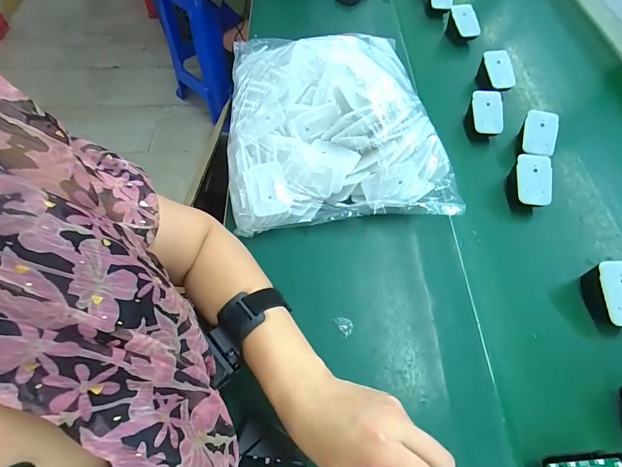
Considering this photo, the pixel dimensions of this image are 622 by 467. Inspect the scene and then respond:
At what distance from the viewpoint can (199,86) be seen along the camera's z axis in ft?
4.510

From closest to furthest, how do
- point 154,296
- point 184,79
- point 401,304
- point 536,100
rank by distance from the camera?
point 154,296 → point 401,304 → point 536,100 → point 184,79

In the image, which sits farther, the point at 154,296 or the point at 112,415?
the point at 154,296

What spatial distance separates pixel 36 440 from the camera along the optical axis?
157 millimetres

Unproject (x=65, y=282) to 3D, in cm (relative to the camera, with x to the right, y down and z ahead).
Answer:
(-12.6, 2.5, 17.6)

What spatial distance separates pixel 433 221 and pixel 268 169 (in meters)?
0.213

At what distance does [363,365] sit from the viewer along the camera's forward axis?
1.184 ft

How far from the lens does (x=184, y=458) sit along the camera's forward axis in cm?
19.0

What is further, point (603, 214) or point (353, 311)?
point (603, 214)

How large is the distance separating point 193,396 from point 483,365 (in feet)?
0.987

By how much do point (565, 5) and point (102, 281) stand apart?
101.4cm

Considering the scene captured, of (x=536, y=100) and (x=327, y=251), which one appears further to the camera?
(x=536, y=100)

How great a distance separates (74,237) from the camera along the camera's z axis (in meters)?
0.182

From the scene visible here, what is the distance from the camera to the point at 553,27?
78.7 cm

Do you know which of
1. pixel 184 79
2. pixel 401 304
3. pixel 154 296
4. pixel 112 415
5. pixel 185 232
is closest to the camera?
pixel 112 415

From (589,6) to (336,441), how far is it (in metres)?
1.037

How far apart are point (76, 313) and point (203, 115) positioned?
1.411 metres

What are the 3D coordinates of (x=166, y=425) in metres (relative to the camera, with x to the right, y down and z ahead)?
(-0.080, 0.106, 0.189)

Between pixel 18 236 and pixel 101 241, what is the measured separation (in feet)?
0.121

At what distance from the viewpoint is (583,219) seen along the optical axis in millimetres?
433

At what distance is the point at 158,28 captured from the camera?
169.6 centimetres

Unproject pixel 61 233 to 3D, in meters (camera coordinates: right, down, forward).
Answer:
(-0.129, 0.000, 0.177)

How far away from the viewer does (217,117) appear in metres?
1.342
